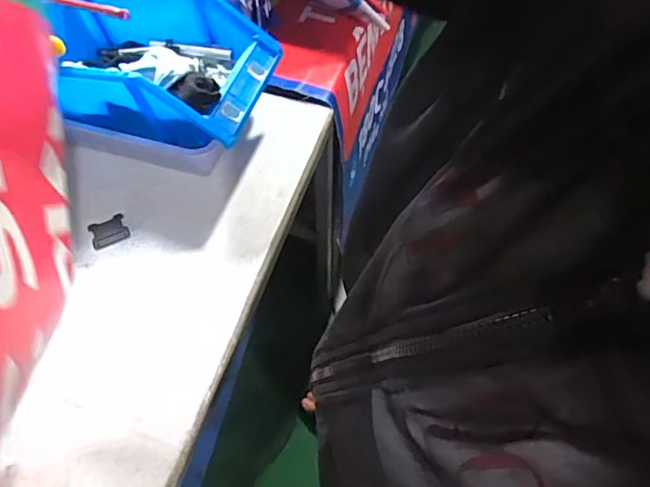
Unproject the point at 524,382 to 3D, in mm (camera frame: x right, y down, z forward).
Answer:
(73, 51, 190)

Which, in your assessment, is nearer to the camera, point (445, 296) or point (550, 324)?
point (550, 324)

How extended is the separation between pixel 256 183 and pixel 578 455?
0.672 metres

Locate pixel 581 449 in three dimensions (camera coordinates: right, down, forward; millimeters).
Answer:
(84, 68, 169)

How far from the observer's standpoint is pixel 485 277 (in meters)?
0.202

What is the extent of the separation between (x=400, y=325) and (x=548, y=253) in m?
0.086

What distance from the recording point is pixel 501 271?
0.196 m

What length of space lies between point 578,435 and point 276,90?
31.35 inches

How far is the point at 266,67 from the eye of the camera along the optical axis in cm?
76.4

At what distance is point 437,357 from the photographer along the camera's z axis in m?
0.220

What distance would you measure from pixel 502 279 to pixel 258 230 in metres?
0.569

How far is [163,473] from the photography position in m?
0.560

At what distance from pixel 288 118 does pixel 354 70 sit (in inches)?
7.91

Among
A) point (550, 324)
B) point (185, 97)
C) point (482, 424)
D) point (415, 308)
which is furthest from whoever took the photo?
point (185, 97)

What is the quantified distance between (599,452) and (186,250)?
2.057 ft

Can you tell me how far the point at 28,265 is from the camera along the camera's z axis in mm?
449

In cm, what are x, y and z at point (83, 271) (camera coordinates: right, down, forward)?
(-33.2, 3.8, 70.7)

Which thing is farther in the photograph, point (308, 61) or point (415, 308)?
point (308, 61)

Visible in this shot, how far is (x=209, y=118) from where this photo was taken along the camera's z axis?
68.5cm

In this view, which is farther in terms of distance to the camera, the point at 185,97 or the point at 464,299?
the point at 185,97

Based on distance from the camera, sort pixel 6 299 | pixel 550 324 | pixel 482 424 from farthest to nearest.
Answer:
1. pixel 6 299
2. pixel 482 424
3. pixel 550 324

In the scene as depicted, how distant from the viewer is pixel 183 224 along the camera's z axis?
750 mm

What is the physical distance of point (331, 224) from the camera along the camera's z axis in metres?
1.190
